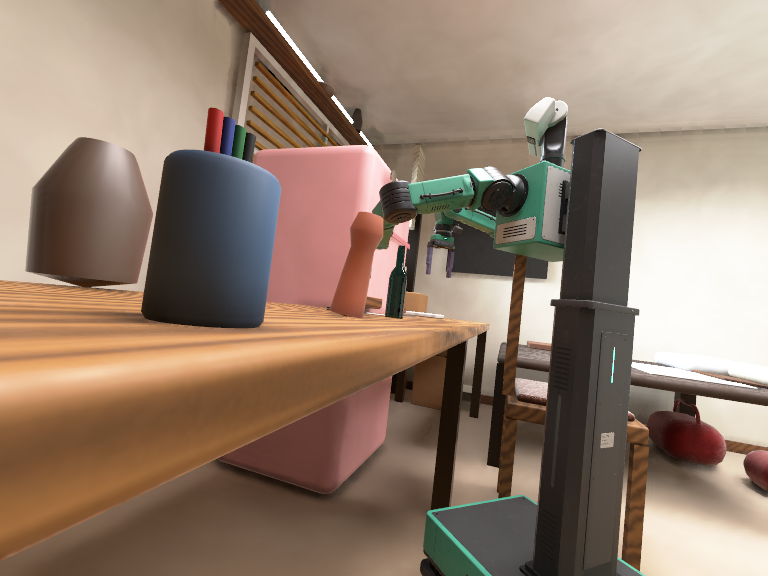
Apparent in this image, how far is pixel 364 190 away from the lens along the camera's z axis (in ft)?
4.993

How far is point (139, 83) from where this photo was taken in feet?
5.327

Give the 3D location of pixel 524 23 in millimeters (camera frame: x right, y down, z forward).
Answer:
(868, -1634, 2185)

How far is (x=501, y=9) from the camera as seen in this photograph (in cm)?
210.6

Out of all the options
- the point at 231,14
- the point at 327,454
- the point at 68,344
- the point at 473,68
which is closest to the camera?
the point at 68,344

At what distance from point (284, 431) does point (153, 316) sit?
4.651 ft

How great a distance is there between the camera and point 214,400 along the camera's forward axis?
170mm

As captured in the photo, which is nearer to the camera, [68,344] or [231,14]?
[68,344]

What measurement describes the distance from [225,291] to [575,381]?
76.0 cm

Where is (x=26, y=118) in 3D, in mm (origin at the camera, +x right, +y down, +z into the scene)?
(-1280, -607, 1267)

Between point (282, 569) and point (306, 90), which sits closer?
point (282, 569)

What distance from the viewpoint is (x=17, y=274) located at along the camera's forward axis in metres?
1.283

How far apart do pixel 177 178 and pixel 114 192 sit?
1.888 ft

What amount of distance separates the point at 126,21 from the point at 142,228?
143.9cm

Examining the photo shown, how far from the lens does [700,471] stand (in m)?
2.272

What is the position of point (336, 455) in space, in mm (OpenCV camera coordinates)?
(-197, 695, 1468)

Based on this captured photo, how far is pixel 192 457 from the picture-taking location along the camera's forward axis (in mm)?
162

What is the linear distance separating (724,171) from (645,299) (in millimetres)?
1235

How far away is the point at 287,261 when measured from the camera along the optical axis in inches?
63.03

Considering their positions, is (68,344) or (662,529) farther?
(662,529)

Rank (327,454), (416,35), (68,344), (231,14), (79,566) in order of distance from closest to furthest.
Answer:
(68,344) < (79,566) < (327,454) < (231,14) < (416,35)

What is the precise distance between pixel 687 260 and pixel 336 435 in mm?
3282

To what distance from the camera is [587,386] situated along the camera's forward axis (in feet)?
2.502
